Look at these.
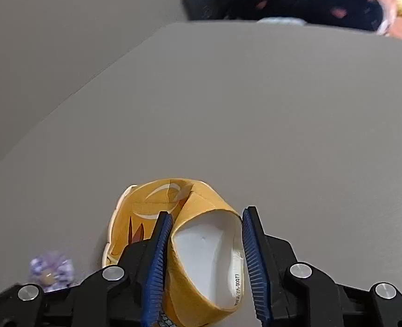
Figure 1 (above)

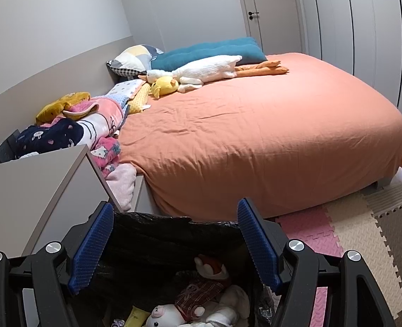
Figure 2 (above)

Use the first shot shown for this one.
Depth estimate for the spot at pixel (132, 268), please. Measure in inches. 3.4 in
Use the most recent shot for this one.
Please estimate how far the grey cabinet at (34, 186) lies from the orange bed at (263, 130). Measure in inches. 34.8 in
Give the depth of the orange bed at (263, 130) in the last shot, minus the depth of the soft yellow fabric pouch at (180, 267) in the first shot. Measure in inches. 33.0 in
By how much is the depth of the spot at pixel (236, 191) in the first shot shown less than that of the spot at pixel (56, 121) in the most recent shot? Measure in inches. 21.6 in
